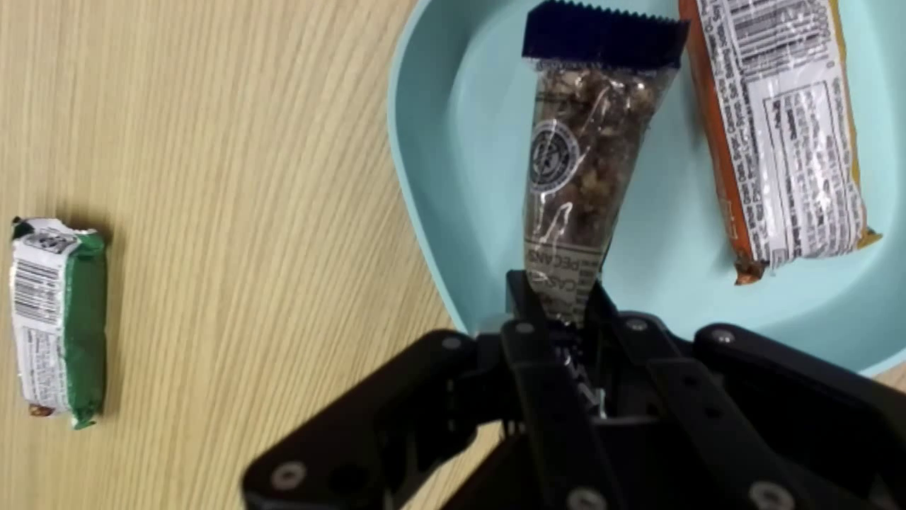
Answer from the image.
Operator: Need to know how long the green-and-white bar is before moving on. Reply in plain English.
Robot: The actual length of the green-and-white bar is close to 11.1 cm.
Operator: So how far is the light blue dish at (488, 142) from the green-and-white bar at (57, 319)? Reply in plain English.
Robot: The light blue dish and the green-and-white bar sit about 24.3 cm from each other.
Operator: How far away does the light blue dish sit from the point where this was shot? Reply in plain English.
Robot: The camera depth at the light blue dish is 21.7 cm.
